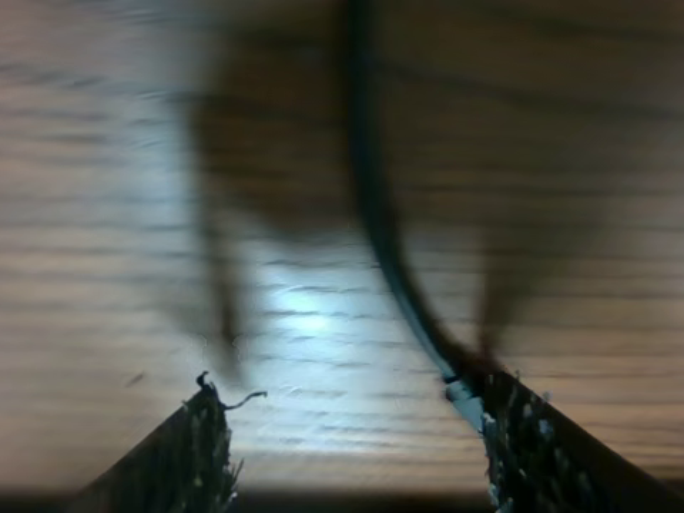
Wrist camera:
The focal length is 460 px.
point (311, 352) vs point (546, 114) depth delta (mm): 23
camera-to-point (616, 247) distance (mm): 92
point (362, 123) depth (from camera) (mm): 79
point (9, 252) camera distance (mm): 88
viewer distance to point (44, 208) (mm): 84
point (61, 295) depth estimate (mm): 93
